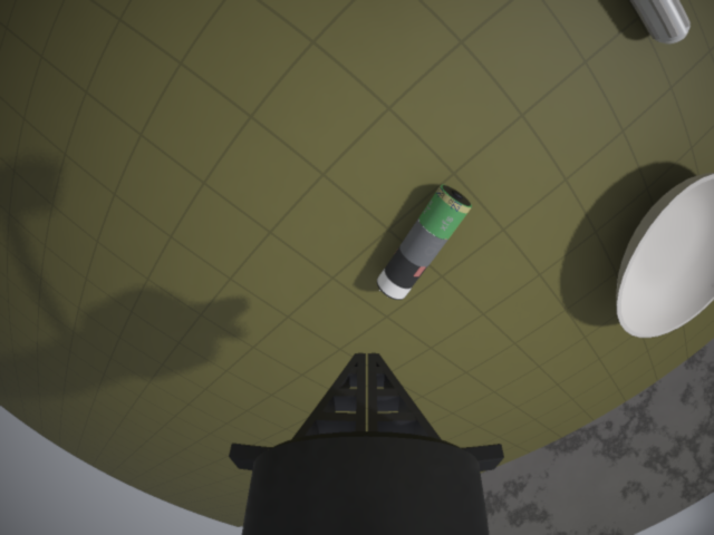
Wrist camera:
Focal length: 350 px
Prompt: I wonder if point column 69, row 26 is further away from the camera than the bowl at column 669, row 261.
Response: no

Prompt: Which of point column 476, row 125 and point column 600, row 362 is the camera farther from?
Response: point column 600, row 362

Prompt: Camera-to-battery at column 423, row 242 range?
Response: ~0.169 m

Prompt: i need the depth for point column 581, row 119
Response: ~0.142 m

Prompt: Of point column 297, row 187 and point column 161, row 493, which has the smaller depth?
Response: point column 297, row 187

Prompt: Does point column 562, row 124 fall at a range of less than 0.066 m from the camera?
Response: no

